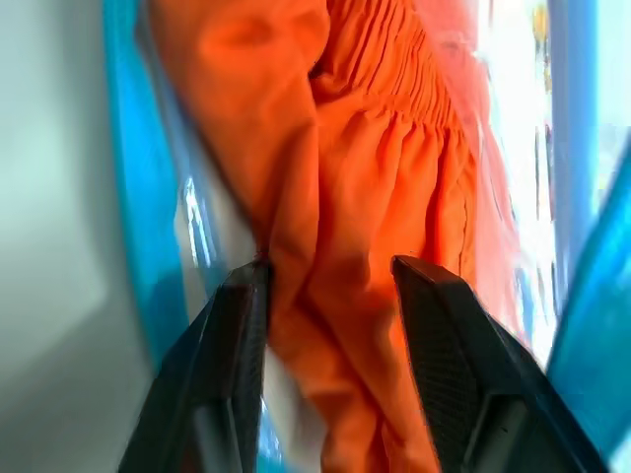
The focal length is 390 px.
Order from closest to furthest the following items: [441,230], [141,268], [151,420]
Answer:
[151,420] < [141,268] < [441,230]

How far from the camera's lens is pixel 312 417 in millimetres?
121

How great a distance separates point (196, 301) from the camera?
0.296 feet

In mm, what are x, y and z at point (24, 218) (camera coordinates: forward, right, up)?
(73, -54, 3)

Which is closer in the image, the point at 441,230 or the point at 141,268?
the point at 141,268

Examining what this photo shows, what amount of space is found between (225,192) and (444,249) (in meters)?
0.089

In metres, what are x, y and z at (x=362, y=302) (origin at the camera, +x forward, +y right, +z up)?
(0.101, 0.013, -0.017)

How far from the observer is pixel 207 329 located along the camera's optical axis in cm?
7.0

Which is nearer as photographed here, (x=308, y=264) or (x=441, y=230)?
(x=308, y=264)

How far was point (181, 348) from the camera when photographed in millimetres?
68

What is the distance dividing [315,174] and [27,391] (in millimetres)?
72

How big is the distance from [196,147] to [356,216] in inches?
1.67

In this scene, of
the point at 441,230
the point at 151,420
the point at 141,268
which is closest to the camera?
the point at 151,420

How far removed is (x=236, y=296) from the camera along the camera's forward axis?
75 millimetres

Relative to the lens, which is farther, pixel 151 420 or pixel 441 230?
pixel 441 230

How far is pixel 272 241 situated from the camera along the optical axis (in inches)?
3.71

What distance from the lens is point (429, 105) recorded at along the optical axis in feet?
0.446

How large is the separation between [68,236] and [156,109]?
32 mm

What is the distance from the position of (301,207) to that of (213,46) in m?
0.038

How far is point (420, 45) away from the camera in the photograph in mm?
129

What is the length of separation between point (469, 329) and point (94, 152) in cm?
8.3

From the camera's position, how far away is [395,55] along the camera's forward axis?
0.394ft

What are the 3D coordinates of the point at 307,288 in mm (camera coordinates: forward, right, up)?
(103, -1, -14)
